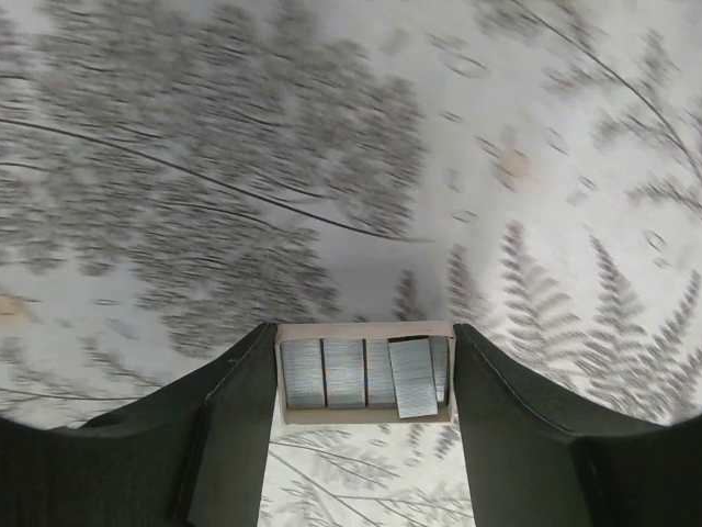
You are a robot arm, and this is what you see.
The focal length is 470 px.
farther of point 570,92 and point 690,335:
Point 690,335
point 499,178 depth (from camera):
14.2 cm
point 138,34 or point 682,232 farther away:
Point 682,232
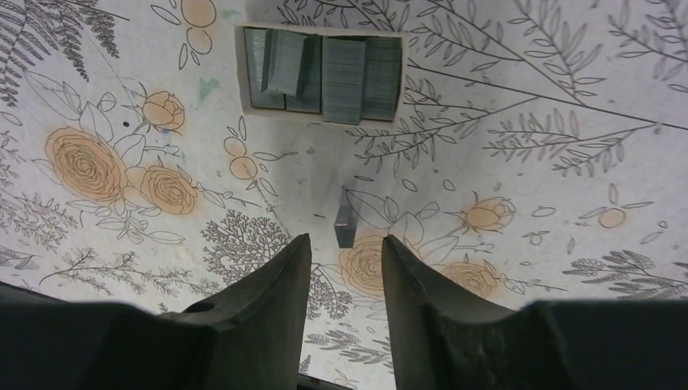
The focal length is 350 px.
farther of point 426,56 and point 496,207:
Point 496,207
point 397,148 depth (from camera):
13.6 cm
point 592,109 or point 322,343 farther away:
Point 322,343
